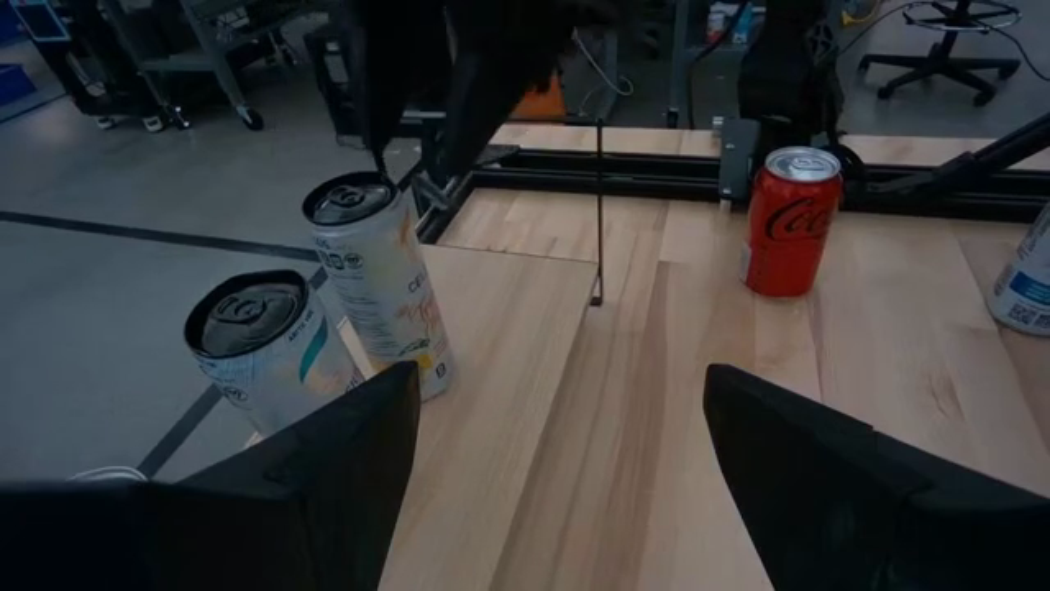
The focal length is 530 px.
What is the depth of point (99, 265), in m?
2.35
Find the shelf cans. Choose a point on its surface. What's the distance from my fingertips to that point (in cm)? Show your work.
Where the fingertips would meet: at (577, 394), depth ~ 11.0 cm
Shelf cans: at (271, 352), depth ~ 22.0 cm
Ahead = object depth - fingertip depth = 22.0 - 11.0 = 11.0 cm
Right of the fingertips ~ -11.7 cm
Down from the fingertips ~ 0.2 cm
Distance = sqrt(ahead**2 + right**2 + down**2) = sqrt(11.0**2 + (-11.7)**2 + 0.2**2) = 16.1 cm
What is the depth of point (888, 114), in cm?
261.0
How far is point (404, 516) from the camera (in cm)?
31.5
